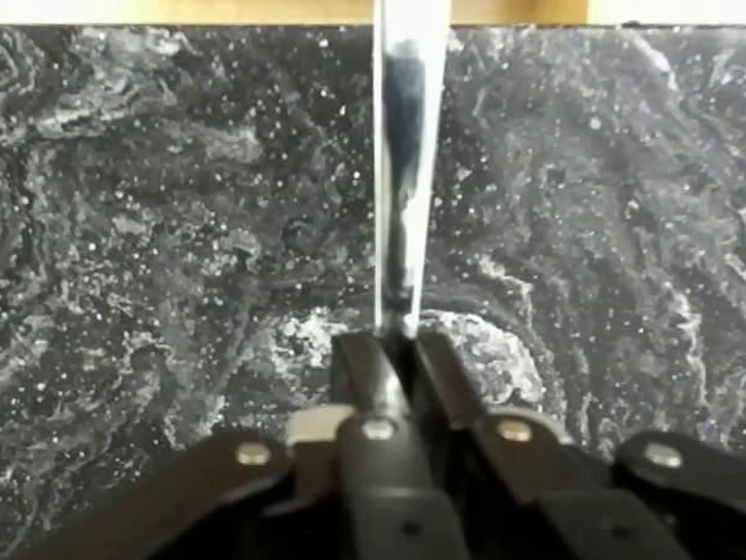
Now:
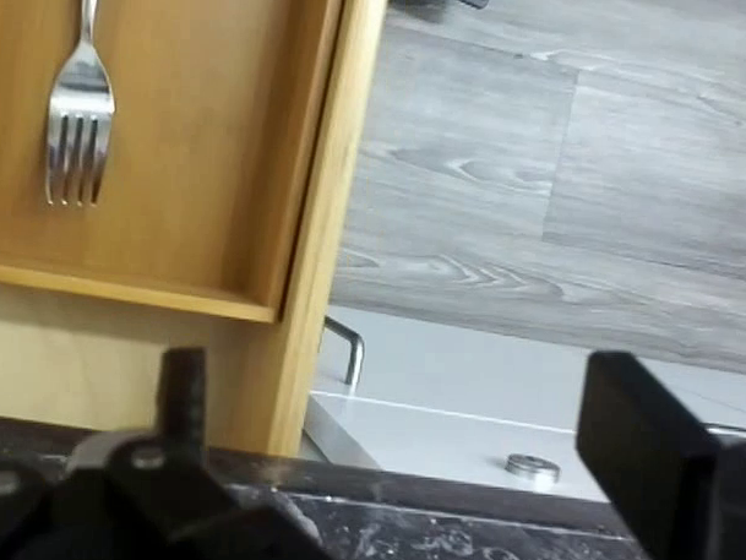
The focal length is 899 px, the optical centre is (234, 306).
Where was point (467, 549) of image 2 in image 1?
out of view
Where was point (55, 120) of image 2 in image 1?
out of view
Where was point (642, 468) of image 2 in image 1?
on the gripper
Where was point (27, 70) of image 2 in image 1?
out of view
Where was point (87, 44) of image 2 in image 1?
out of view
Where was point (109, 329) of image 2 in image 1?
hidden
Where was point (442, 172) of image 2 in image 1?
out of view
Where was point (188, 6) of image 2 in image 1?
out of view
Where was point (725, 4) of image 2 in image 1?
out of view
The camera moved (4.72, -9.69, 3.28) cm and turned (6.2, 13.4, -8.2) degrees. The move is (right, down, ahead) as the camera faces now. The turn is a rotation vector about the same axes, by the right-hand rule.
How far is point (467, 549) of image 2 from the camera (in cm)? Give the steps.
In image 1: out of view, so can't triangulate
Depth ≈ 28.3 cm
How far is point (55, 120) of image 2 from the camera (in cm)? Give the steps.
In image 1: out of view, so can't triangulate
Depth ≈ 38.6 cm
